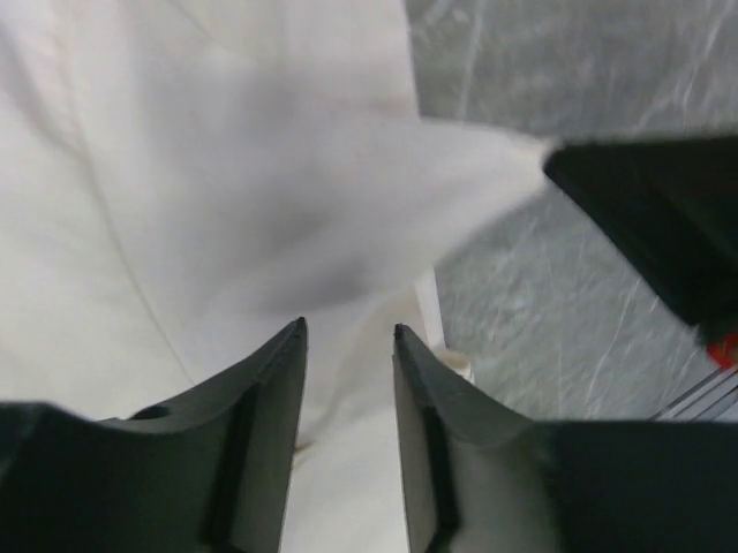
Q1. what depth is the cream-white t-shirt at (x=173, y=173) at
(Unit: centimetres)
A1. From the lens, the cream-white t-shirt at (x=173, y=173) is about 17.2cm away.

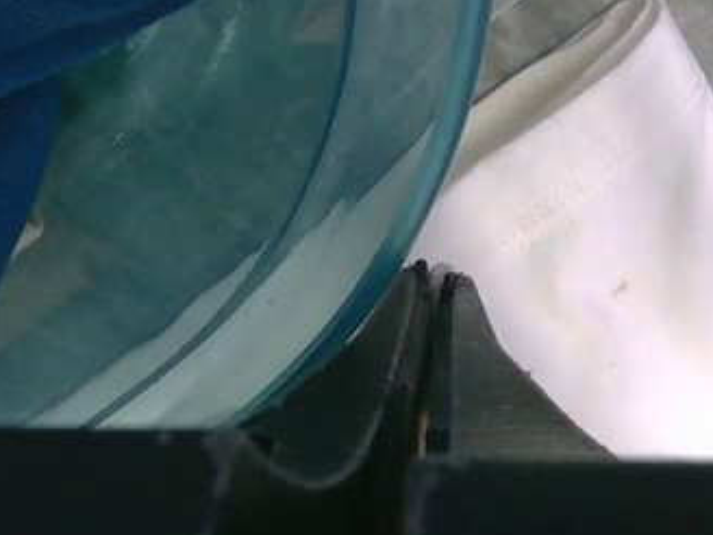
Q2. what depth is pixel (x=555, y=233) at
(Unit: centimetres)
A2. From the lens, pixel (x=555, y=233) is about 19.5cm away.

